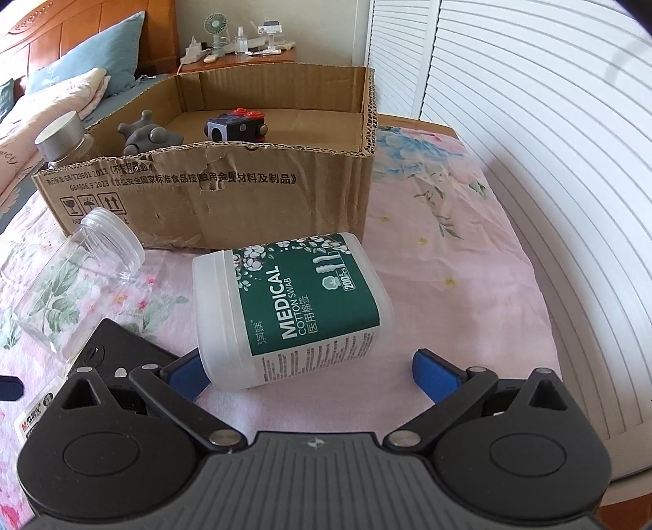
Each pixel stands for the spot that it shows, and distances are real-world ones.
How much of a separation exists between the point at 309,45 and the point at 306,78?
1167mm

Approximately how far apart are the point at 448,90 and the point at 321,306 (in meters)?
0.596

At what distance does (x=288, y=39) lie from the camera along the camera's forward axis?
1070 mm

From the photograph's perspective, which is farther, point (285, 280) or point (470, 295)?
point (470, 295)

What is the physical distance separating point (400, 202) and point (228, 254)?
153 millimetres

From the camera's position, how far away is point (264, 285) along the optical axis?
5.07 inches

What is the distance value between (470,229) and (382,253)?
3.21 inches

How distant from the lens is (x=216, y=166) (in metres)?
0.140

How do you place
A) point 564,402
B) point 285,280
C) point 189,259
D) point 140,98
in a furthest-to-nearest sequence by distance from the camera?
point 140,98 > point 189,259 > point 285,280 > point 564,402

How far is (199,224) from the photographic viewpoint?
0.566 feet

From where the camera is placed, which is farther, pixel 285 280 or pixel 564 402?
pixel 285 280

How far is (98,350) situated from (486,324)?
0.227 m

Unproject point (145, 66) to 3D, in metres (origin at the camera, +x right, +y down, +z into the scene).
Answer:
(-0.711, -0.890, 0.890)

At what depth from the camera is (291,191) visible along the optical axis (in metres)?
0.148

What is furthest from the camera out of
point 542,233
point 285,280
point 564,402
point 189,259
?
point 542,233

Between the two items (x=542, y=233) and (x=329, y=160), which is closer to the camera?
(x=329, y=160)

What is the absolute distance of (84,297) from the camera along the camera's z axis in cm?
17.2

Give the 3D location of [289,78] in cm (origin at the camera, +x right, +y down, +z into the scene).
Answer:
(-3.1, -23.8, 30.4)

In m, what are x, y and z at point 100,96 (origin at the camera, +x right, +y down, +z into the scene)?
(-0.759, -0.645, 0.722)

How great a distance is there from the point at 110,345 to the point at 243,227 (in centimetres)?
10.5

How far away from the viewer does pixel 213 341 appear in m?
0.113

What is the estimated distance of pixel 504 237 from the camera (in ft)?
0.682

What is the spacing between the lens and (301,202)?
0.152 m
